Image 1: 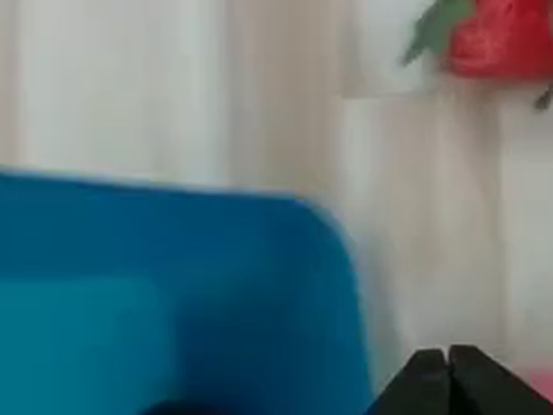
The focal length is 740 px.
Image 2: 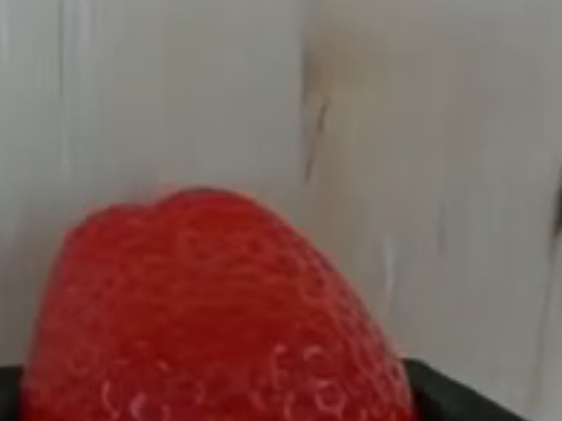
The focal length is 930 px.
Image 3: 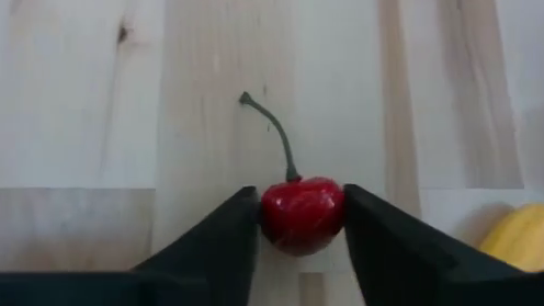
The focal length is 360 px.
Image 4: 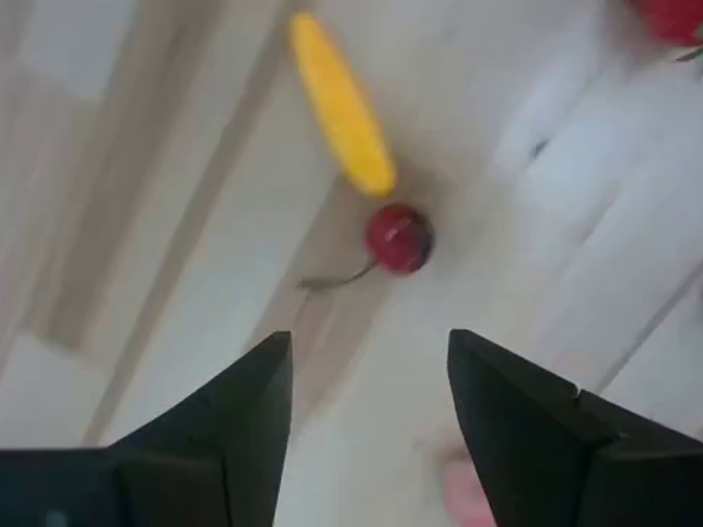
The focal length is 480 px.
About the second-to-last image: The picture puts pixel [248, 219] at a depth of 3 in.
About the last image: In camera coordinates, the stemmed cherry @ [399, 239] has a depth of 6 in.
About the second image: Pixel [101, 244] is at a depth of 4 in.
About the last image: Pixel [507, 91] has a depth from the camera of 6 in.
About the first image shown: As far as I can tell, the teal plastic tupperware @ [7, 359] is 9 in from the camera.
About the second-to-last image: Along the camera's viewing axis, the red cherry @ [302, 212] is 4 in out.
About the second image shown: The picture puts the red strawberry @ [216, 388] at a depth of 3 in.
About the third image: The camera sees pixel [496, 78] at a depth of 5 in.
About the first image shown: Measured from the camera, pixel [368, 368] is 8 in away.
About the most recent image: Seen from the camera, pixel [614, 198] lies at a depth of 7 in.
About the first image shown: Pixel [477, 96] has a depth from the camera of 8 in.
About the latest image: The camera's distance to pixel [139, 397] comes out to 8 in.
